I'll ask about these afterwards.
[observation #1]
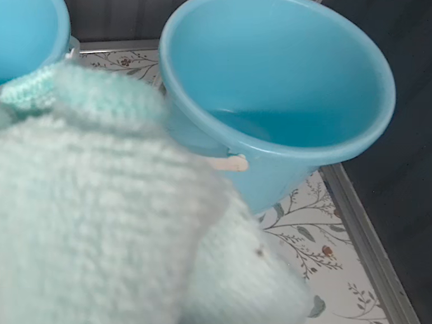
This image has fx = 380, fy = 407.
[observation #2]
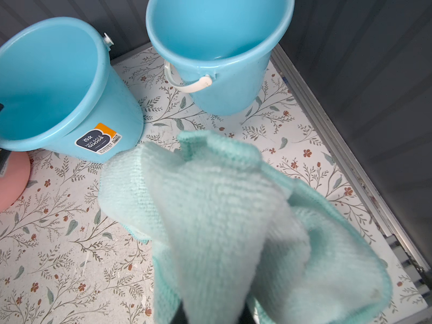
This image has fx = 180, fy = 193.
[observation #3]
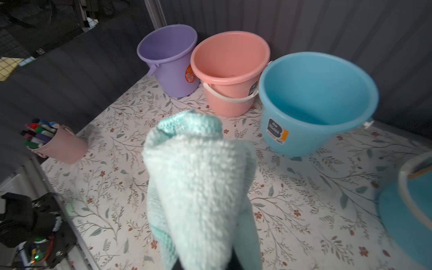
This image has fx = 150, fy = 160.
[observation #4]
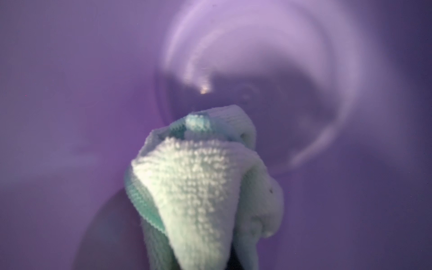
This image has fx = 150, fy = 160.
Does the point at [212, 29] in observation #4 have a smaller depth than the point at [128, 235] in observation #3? Yes
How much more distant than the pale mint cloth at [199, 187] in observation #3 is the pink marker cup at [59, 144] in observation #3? Roughly 16.2 inches
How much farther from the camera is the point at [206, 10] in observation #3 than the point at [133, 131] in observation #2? 7.6 inches
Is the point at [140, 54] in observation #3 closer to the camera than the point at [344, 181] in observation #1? Yes
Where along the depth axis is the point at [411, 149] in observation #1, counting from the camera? Roughly 21.4 inches
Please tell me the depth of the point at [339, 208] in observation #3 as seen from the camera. Roughly 14.0 inches
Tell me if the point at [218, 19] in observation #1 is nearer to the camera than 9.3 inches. No
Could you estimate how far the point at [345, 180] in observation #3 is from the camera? Roughly 15.1 inches
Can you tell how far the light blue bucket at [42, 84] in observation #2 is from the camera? Roughly 14.5 inches
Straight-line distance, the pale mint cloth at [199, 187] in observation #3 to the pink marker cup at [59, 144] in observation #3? Roughly 24.4 inches
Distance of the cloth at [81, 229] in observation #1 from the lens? Roughly 2.2 inches
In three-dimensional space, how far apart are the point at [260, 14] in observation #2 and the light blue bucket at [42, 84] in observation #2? Roughly 17.5 inches
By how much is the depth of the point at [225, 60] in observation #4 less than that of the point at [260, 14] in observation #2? 7.6 inches
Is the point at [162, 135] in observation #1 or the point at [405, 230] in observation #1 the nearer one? The point at [162, 135] in observation #1
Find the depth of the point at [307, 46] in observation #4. Roughly 3.8 inches
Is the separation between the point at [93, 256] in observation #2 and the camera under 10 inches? No
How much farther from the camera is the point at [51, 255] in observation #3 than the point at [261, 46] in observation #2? 6.1 inches
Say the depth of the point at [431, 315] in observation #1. Roughly 21.5 inches
